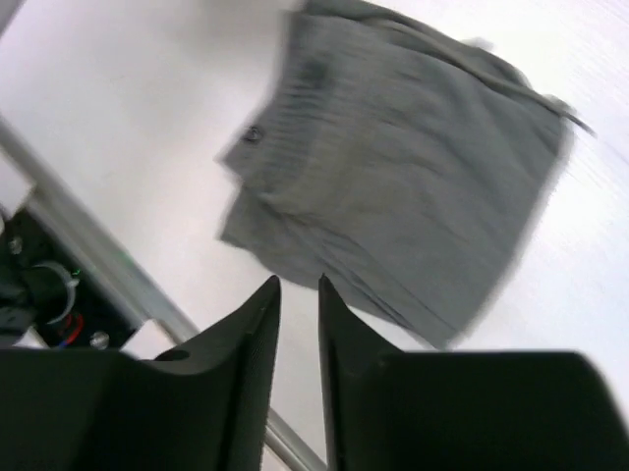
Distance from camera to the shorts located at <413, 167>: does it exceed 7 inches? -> Yes
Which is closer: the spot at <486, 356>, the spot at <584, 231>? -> The spot at <486, 356>
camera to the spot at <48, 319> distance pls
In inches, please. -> About 15.8 inches
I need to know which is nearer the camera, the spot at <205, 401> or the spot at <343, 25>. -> The spot at <205, 401>
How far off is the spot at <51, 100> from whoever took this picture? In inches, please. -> About 16.1 inches
